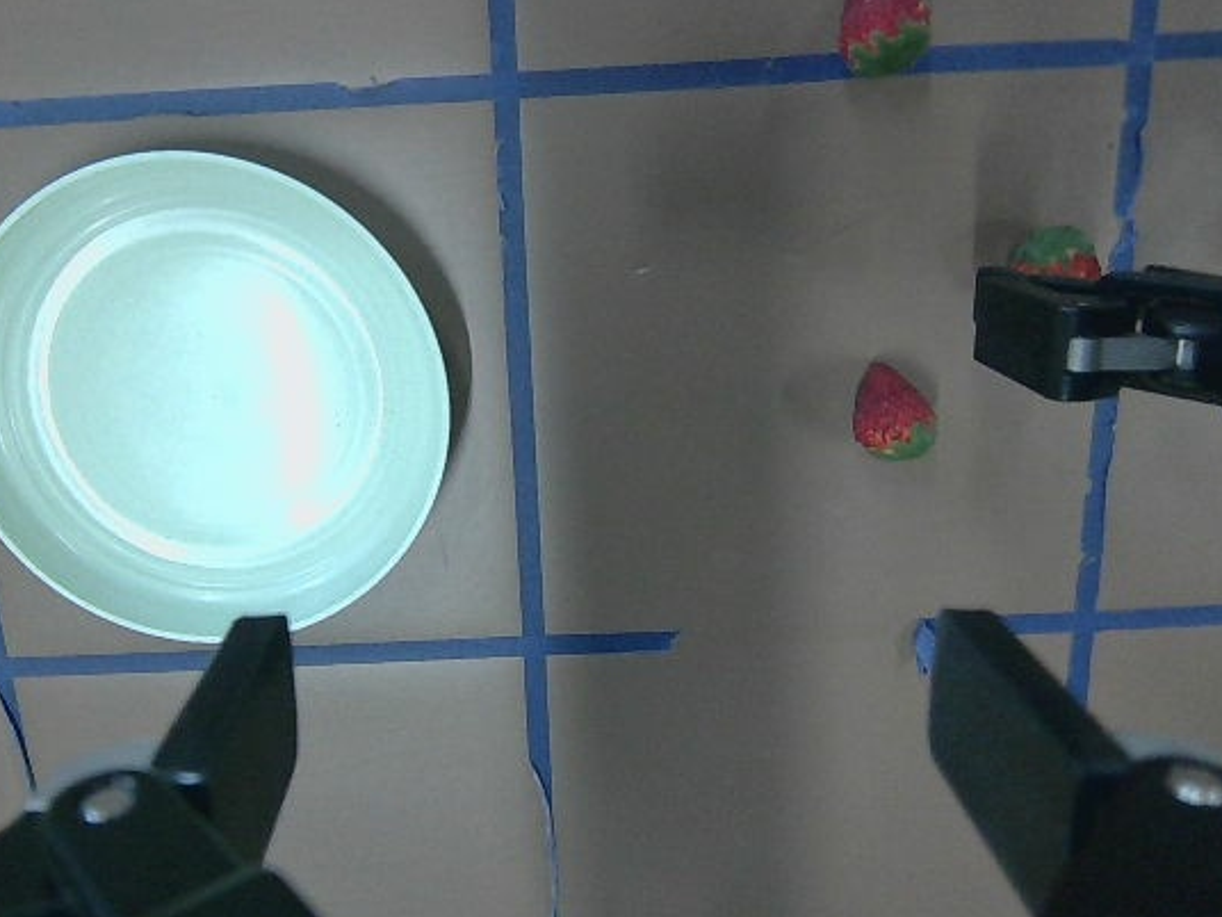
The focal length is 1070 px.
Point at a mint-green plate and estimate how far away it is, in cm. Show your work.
Position in the image: (197, 393)
Edge pixels: (197, 153), (197, 642)
Apparent span = 642 − 153 = 489 px
True span ≈ 20.0 cm
Depth = focal length × true span / apparent span = 1070 × 20.0 / 489 = 43.8 cm
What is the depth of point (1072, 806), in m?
0.109
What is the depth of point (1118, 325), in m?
0.313
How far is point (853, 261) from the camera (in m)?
0.421
